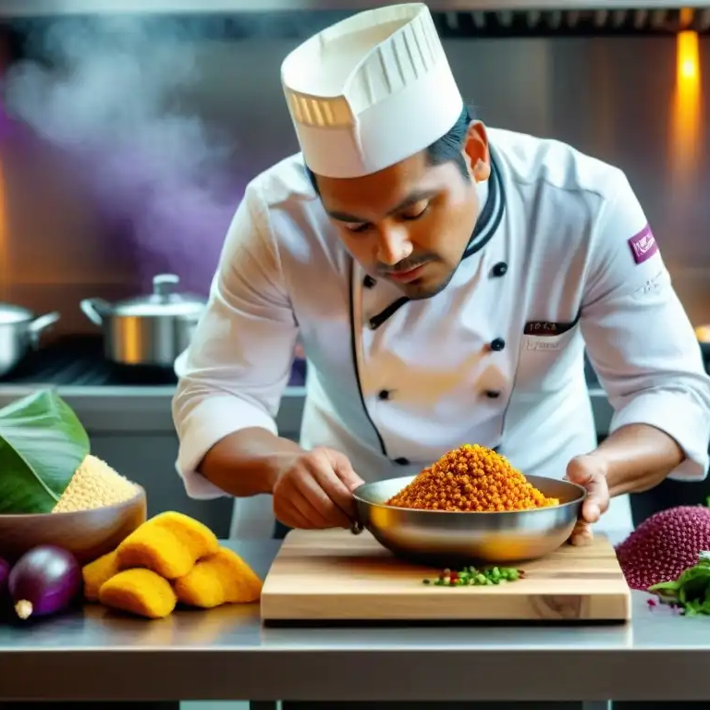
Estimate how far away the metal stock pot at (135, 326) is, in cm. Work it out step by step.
Opposite edges: (80, 307), (205, 307)
Actual size ≈ 29.1 cm
Size in pixels = 205 - 80 = 125 px
Focal length ≈ 1230 px
Depth = focal length · actual size / size in pixels = 1230 · 29.1 / 125 = 286.3 cm
